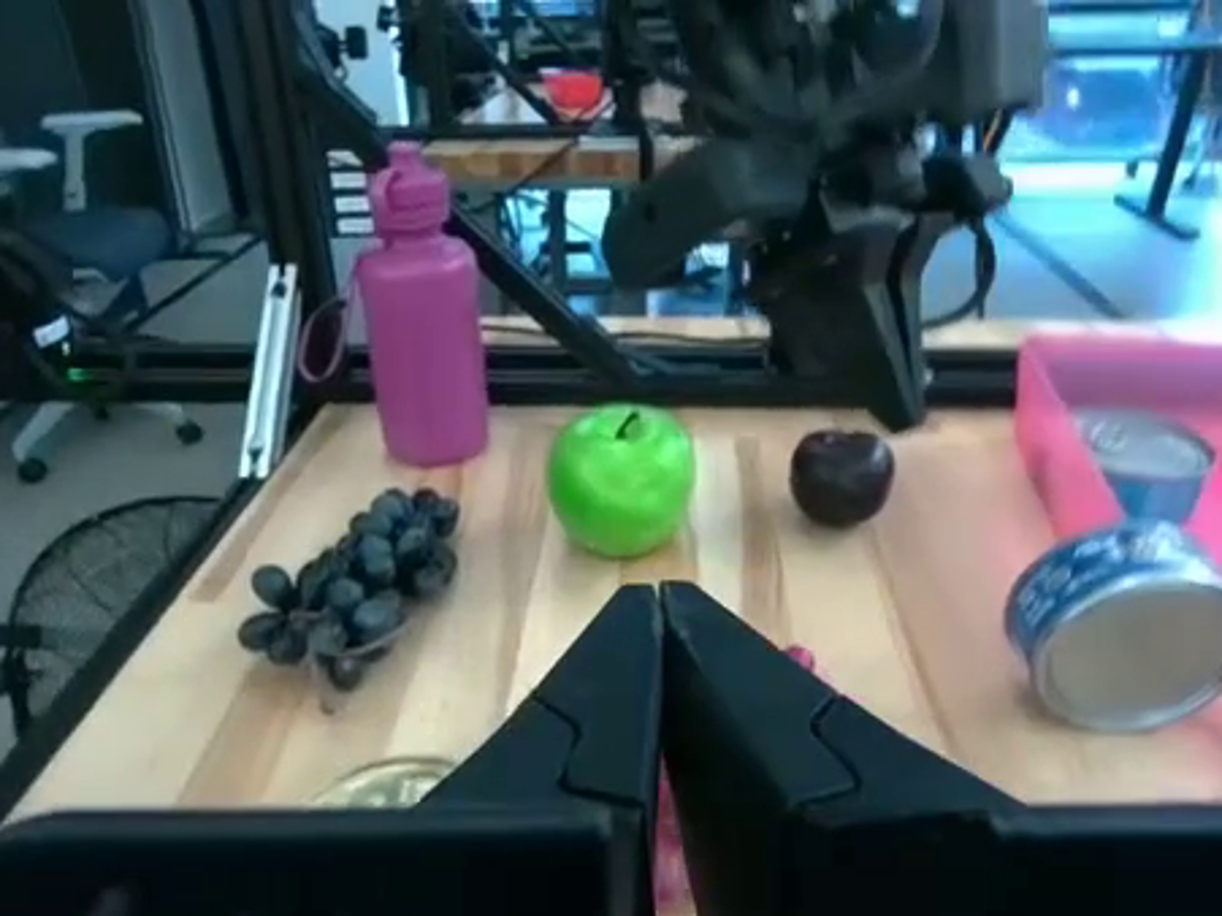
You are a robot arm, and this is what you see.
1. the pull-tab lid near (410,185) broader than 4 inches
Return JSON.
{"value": false}
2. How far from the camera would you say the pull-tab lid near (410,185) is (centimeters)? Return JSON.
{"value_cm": 50.5}
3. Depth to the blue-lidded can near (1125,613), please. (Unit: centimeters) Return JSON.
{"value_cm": 33.4}
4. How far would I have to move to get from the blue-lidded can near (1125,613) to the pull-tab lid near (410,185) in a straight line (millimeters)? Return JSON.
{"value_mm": 414}
